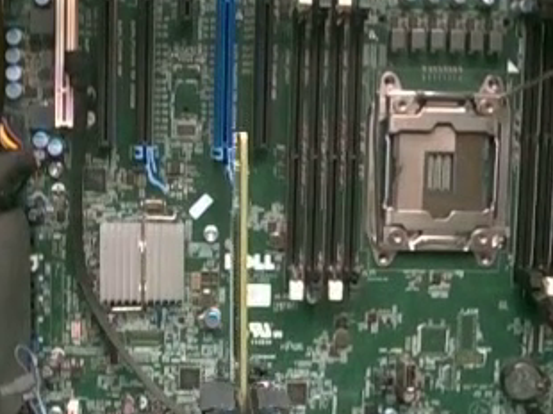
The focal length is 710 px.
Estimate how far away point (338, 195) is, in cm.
37.3
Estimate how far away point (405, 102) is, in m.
0.37
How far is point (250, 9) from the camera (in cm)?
36.8
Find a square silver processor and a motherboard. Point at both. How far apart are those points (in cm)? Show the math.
Square silver processor: pixel (439, 145), depth ≈ 37.3 cm
Motherboard: pixel (389, 43), depth ≈ 36.8 cm
Gap in the image plane ≈ 6.0 cm
Depth gap = 37.3 - 36.8 = 0.5 cm
Distance = sqrt(gap in the image plane^2 + depth gap^2) = sqrt(6.0^2 + 0.5^2) = 6.0 cm
